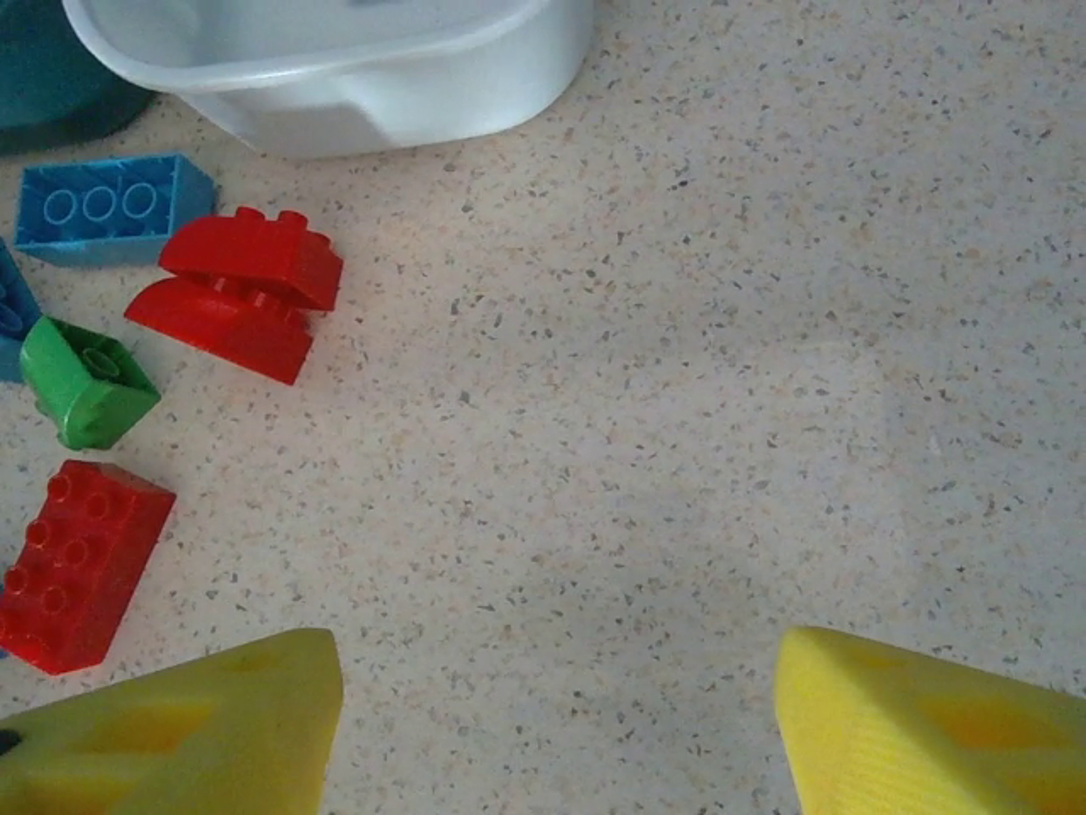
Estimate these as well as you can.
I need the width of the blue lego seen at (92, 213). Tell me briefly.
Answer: Somewhere near 36 millimeters.
